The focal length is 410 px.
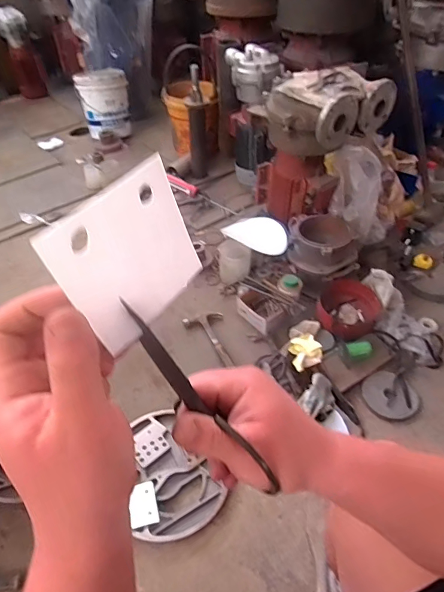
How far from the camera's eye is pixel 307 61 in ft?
7.114

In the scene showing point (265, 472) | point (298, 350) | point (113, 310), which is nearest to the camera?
point (113, 310)

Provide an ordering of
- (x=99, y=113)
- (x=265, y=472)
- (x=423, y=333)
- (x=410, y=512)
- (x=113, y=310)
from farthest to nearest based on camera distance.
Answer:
1. (x=99, y=113)
2. (x=423, y=333)
3. (x=410, y=512)
4. (x=265, y=472)
5. (x=113, y=310)

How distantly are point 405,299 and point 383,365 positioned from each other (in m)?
0.358

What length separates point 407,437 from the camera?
3.895 feet

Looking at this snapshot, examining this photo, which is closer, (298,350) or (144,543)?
(144,543)

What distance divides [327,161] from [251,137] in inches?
17.66

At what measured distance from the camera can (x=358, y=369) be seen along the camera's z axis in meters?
1.355

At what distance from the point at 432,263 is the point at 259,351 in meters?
0.894

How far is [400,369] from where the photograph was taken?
1329mm

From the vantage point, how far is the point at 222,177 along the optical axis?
2.408m

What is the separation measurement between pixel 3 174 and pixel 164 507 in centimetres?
212.5

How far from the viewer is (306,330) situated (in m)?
1.395

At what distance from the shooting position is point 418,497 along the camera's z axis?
0.340 meters

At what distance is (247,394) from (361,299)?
1266 millimetres

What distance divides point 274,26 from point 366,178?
1.280 meters

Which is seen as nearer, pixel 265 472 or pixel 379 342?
pixel 265 472

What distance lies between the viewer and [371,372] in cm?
135.4

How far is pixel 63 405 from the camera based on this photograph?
0.204 meters

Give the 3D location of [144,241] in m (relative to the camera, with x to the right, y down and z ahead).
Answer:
(-0.049, -0.034, 0.255)

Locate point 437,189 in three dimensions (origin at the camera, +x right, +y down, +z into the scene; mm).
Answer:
(1091, -537, 2064)

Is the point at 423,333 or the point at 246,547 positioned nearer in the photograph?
the point at 246,547

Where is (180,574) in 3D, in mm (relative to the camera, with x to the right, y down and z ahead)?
(-93, 626, 917)
